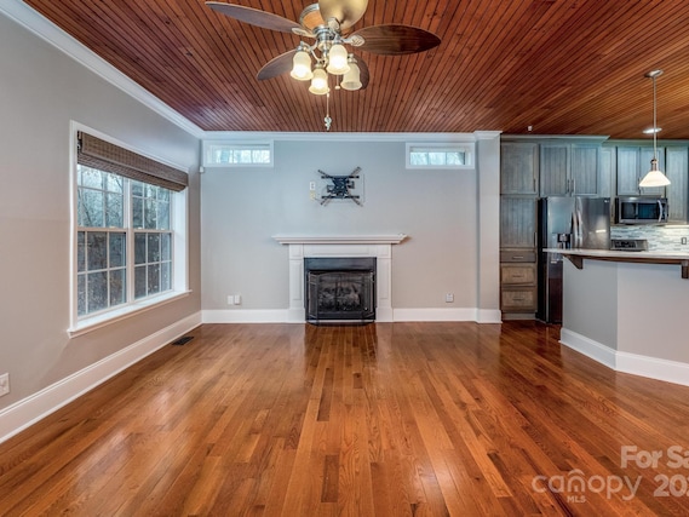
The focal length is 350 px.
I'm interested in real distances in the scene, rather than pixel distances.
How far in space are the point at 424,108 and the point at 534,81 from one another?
3.74 ft

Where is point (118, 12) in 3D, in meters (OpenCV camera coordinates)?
(-1.47, -1.61, 2.37)

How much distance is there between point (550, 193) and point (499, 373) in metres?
3.18

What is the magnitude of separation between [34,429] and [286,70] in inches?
112

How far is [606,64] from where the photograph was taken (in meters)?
2.94

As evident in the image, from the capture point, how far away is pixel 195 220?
4945mm

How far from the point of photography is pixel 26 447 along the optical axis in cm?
211

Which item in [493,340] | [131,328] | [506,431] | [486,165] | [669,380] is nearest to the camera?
[506,431]

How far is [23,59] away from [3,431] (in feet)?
7.54

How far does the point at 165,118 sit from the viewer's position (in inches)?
161

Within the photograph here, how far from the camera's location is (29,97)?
2372 mm

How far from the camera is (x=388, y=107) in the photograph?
13.0ft

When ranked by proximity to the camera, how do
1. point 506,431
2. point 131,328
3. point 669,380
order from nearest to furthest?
point 506,431, point 669,380, point 131,328

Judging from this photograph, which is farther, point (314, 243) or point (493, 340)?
point (314, 243)

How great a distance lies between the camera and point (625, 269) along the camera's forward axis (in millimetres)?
3031

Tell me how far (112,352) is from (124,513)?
6.50ft

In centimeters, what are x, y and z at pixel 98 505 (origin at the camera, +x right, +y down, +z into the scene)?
(-110, 111, 162)

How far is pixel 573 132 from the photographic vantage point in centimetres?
481

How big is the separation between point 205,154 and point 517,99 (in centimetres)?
407

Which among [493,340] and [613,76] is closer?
[613,76]

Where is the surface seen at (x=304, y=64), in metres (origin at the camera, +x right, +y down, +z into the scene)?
(-0.21, -1.04, 1.90)

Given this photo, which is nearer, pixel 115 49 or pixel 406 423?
pixel 406 423

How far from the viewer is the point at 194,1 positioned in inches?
88.5
